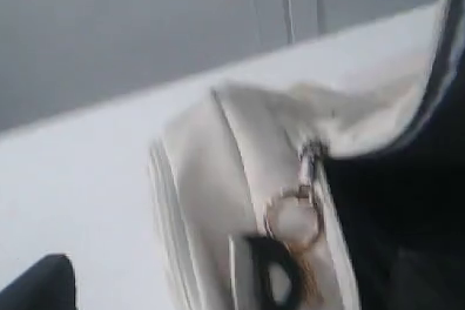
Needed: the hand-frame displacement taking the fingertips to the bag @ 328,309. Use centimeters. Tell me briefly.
It's 4.6 cm right, 9.3 cm down and 12.0 cm forward.

